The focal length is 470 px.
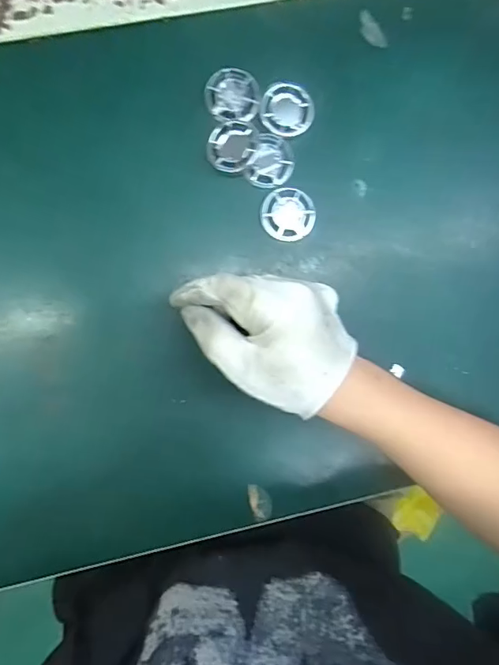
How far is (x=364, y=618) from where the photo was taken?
36.7cm

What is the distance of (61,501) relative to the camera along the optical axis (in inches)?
14.66

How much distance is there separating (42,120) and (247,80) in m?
0.158

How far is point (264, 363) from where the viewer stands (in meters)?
0.302

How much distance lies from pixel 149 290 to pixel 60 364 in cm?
9.3

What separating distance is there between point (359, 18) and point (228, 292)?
0.836ft

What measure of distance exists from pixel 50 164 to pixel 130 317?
0.132 meters

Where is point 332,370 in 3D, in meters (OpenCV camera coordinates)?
(0.055, 0.025, 0.312)

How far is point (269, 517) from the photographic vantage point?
0.375m

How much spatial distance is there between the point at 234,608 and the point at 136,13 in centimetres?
46.7

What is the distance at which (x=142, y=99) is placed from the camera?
36.1 cm

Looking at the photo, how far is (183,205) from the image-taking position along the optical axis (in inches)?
14.59

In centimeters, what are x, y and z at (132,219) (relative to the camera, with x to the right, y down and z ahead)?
(-9.4, -9.0, 37.6)

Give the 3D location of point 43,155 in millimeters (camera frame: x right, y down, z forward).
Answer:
(-157, -135, 358)

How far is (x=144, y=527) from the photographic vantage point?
37.9cm

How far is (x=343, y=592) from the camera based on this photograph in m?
0.390

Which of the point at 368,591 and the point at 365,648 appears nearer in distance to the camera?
the point at 365,648

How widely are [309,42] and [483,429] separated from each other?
327 mm

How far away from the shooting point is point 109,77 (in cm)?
35.7
